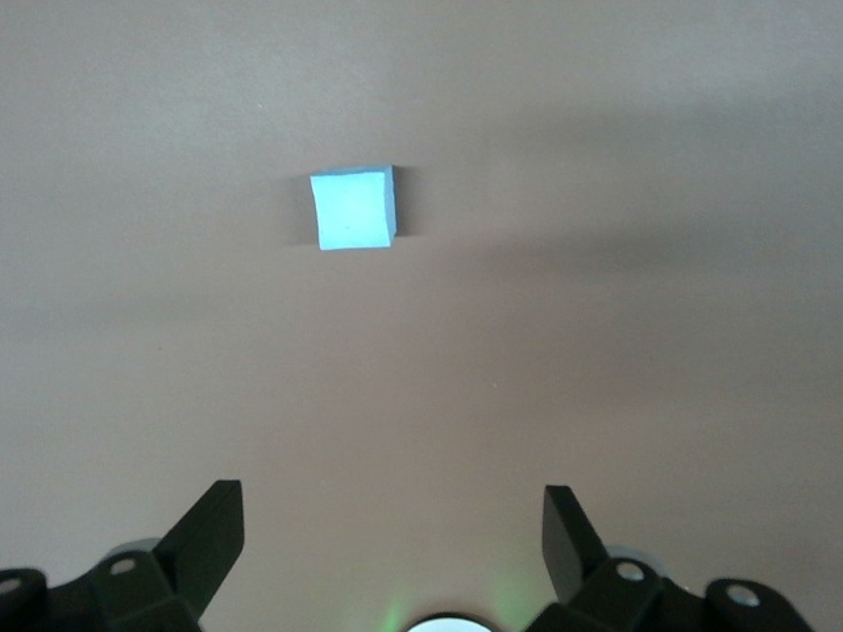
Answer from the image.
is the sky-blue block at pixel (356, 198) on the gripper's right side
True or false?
False.
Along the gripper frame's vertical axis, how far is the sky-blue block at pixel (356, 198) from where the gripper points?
139 mm up.
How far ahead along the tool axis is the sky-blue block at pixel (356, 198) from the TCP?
257 mm.
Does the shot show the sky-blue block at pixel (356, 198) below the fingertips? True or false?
False.
